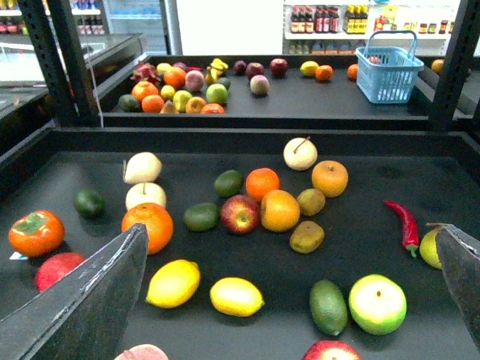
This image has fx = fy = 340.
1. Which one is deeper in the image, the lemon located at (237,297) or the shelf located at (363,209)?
I'd go with the shelf.
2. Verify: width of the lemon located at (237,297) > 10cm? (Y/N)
N.
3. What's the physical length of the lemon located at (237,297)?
Estimated 8.5cm.
